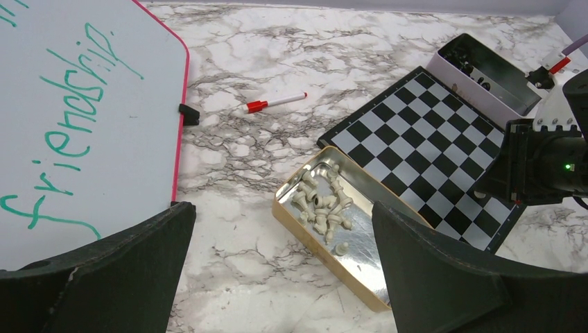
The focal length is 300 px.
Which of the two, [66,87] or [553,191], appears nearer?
[66,87]

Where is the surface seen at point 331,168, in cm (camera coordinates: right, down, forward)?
(5.0, -0.3, 43.6)

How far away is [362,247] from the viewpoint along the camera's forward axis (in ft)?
1.293

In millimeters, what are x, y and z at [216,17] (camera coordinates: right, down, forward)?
(-154, -294, 575)

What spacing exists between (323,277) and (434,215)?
0.179 meters

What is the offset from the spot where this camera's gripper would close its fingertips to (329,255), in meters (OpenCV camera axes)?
(0.045, 0.081, 0.200)

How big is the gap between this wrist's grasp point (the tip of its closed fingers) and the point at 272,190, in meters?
0.270

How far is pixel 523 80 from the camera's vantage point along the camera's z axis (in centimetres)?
55.4

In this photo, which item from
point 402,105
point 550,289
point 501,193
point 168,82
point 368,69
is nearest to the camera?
point 550,289

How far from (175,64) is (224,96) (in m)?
0.084

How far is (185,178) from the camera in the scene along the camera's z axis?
408 millimetres

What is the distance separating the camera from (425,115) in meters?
0.506

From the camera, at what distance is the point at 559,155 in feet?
0.999

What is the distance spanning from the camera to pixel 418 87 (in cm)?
53.7

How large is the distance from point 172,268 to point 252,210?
0.279 meters

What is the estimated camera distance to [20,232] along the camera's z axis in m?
0.231

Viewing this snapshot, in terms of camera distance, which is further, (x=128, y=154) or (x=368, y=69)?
(x=368, y=69)

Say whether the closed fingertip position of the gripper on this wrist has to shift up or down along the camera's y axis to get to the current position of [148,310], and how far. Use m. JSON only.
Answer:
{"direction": "down", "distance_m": 0.029}

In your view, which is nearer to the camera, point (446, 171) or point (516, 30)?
point (446, 171)

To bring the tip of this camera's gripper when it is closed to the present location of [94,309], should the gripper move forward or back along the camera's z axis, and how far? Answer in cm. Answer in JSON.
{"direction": "back", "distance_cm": 7.5}

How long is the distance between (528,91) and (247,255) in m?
0.587

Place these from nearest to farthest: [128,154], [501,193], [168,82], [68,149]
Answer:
1. [68,149]
2. [128,154]
3. [501,193]
4. [168,82]

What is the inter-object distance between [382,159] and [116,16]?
0.404m

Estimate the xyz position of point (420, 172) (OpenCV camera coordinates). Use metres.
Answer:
(0.185, 0.003, 0.447)

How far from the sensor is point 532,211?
18.20 inches

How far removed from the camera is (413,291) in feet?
0.325

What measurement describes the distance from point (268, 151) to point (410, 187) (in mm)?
213
